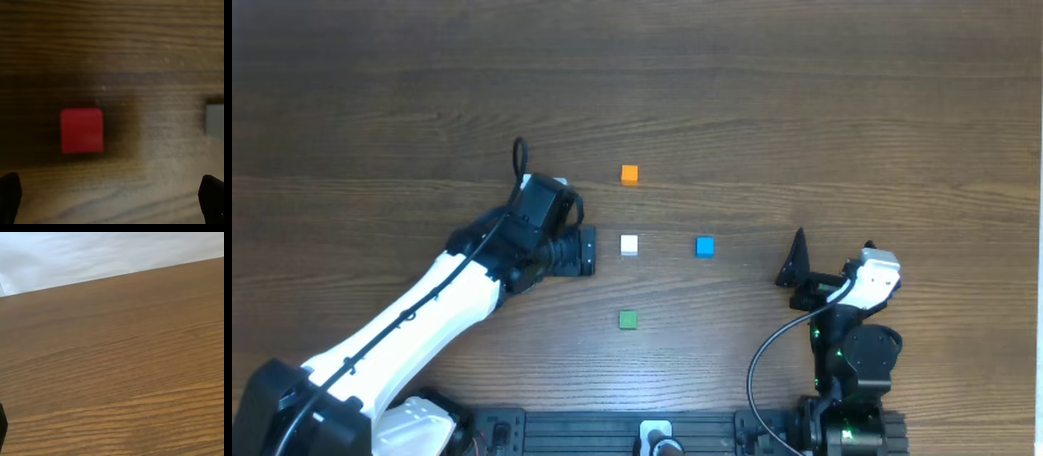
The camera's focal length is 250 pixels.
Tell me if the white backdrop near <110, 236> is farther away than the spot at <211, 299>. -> yes
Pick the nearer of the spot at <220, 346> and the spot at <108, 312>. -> the spot at <220, 346>
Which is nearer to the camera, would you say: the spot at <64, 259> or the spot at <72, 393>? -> the spot at <72, 393>
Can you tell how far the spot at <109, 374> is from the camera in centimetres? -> 35 centimetres
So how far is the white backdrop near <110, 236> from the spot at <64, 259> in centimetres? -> 12 centimetres
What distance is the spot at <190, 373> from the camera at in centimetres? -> 32 centimetres
